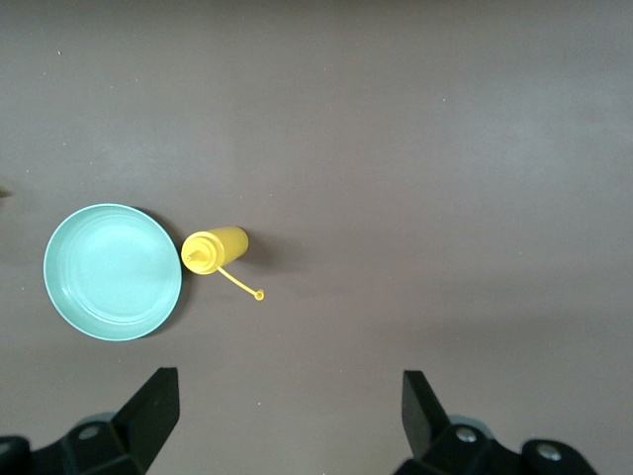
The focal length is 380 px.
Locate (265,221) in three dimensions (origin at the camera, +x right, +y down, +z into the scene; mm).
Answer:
(-77, -26, 554)

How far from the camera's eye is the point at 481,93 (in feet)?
1.739

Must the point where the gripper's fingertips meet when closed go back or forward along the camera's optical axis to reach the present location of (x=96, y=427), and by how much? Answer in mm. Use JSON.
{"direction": "back", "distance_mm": 55}

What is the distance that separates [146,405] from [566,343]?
2.022 ft

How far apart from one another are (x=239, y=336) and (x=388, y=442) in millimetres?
279

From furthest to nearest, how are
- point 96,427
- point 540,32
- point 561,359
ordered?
point 561,359 > point 540,32 > point 96,427

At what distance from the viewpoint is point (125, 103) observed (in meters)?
0.541

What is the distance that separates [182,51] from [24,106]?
243 mm

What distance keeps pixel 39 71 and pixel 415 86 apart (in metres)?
0.534

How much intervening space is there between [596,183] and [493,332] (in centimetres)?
25.9

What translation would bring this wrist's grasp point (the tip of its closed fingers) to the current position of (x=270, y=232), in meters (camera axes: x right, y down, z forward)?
(-0.059, -0.070, 0.391)

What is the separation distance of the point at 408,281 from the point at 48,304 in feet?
1.775

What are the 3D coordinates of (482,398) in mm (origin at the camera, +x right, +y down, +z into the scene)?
(245, 239, 571)

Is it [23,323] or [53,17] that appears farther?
[23,323]

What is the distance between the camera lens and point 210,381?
0.580 metres

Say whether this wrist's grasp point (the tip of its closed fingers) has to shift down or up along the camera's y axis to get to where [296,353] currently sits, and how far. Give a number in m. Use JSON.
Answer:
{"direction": "down", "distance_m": 0.112}

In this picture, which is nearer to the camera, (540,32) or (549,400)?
(540,32)

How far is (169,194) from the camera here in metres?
0.553

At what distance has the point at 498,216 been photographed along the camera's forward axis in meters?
0.545

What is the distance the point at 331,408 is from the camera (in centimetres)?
57.9

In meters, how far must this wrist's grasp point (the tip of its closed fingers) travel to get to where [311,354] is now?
0.423

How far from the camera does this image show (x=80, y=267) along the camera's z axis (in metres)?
0.559

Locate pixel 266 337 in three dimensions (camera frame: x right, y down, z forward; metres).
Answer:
(-0.078, 0.147, 0.571)

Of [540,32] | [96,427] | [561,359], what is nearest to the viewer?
[96,427]

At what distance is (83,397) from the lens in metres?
0.587

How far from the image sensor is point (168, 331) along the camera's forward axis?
57.3 cm

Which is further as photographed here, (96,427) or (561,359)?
(561,359)
